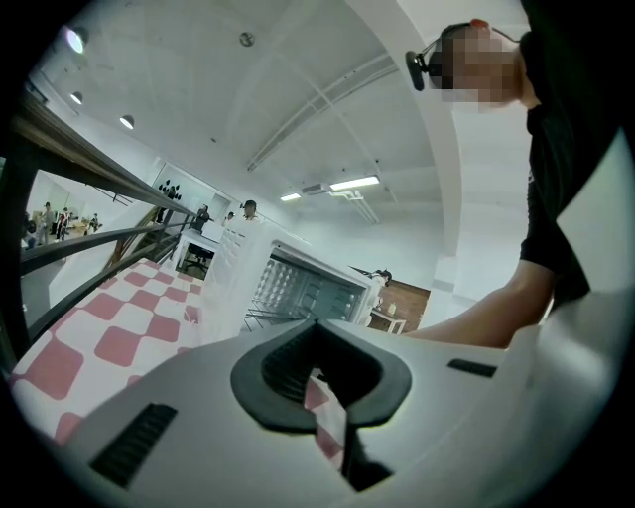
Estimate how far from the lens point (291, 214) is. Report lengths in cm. 616.3
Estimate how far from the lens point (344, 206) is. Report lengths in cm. 456.8
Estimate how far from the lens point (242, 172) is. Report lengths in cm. 488.0
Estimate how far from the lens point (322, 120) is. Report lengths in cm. 226.5
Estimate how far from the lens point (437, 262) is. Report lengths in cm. 237.2
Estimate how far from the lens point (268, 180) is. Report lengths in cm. 545.2
